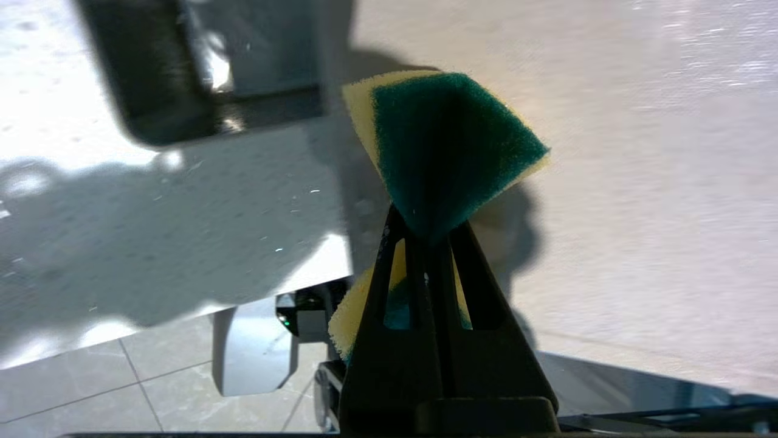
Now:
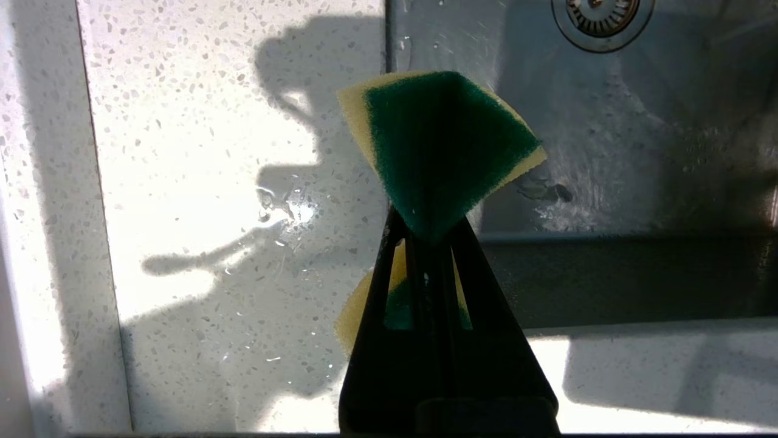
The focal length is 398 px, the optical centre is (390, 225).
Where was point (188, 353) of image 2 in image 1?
out of view
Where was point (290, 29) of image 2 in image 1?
out of view
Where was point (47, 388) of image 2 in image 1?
out of view
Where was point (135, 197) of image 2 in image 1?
out of view
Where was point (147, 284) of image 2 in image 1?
out of view
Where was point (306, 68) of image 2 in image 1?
out of view
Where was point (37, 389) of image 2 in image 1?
out of view
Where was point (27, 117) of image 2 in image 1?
out of view
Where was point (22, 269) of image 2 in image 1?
out of view
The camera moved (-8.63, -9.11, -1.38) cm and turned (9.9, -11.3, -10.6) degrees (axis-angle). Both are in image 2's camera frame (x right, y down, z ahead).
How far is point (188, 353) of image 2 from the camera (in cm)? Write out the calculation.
Match in image 1: out of view, so can't triangulate
Depth ≈ 23.9 cm
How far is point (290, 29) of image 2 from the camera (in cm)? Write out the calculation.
Match in image 1: out of view, so can't triangulate
Depth ≈ 22.9 cm
